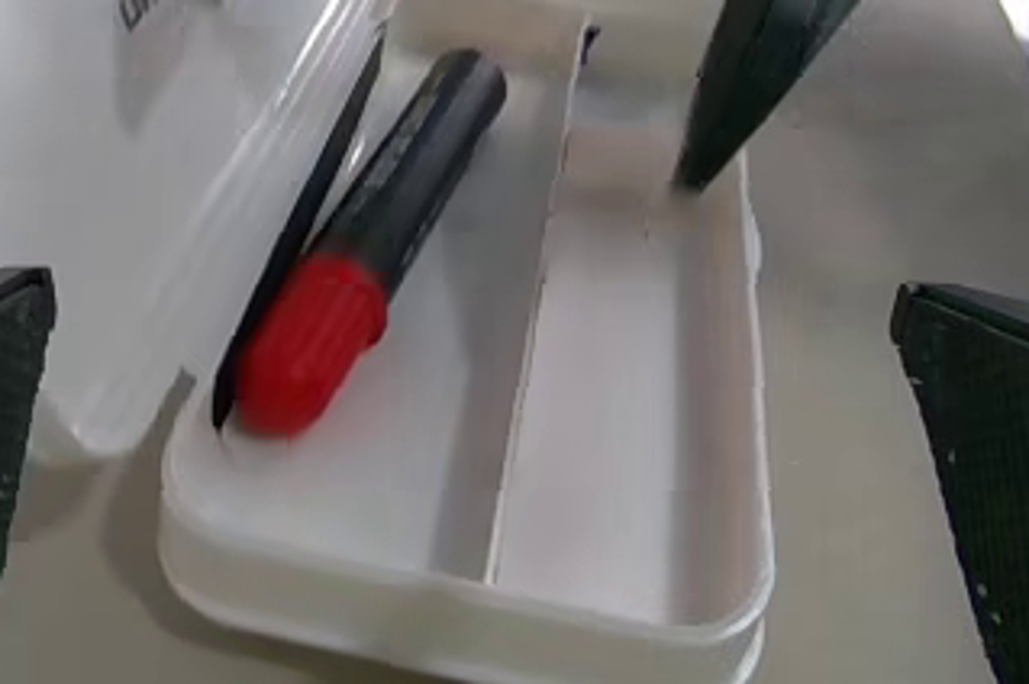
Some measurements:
The camera's distance to the case comes out to 20.3 cm.
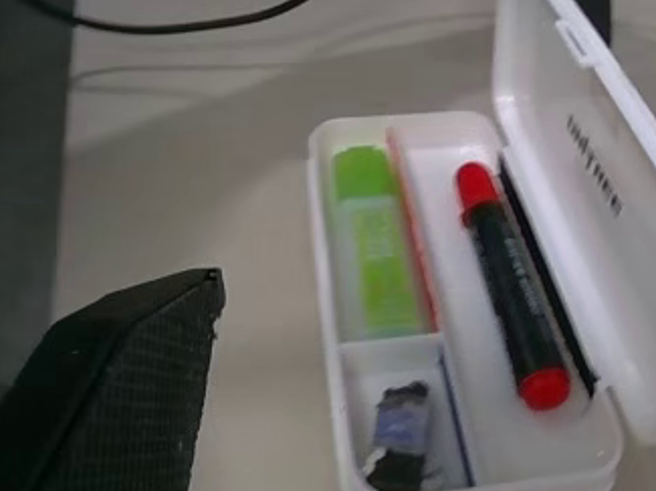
The camera's distance to the red marker at (513,289) comes out to 28.7 cm.
